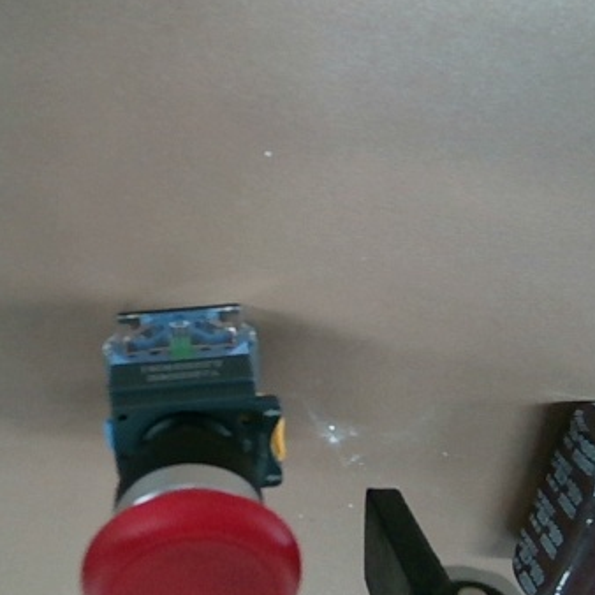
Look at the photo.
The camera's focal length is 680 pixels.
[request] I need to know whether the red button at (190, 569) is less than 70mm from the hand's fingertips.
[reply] Yep
